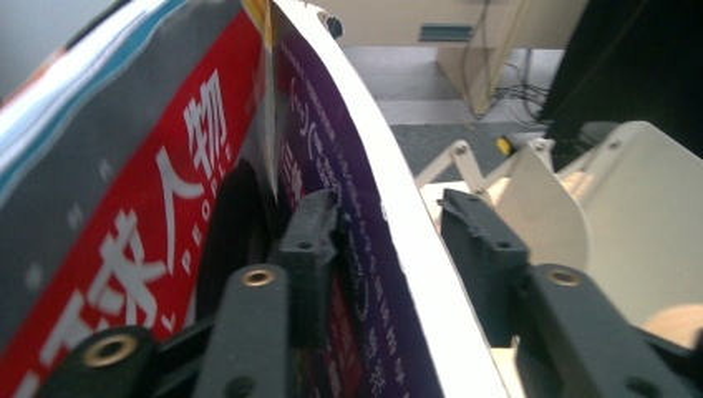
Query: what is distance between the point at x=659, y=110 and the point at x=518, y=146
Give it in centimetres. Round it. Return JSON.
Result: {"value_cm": 50}
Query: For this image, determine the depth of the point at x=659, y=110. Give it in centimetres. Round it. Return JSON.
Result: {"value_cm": 135}
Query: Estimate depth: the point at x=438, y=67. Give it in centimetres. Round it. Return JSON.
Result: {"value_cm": 210}
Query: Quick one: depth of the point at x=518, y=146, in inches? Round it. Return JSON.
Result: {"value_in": 63}
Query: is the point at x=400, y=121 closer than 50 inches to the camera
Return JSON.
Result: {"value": false}
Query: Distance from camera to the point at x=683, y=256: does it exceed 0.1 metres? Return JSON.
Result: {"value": true}
